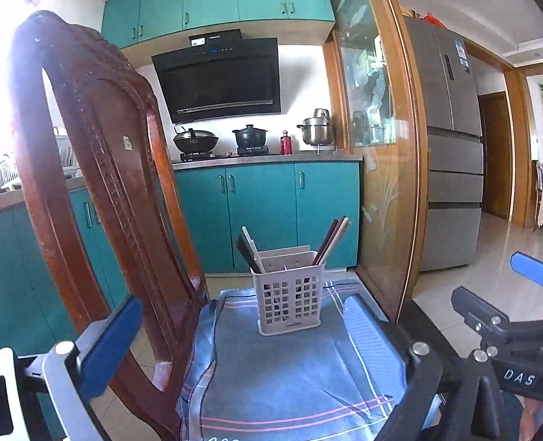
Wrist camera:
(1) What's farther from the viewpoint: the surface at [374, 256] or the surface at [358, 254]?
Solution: surface at [358, 254]
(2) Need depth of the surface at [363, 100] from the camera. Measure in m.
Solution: 1.35
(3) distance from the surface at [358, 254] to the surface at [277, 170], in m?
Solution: 0.79
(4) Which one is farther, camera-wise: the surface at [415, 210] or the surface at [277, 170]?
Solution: surface at [277, 170]
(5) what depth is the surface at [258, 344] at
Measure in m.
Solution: 0.45
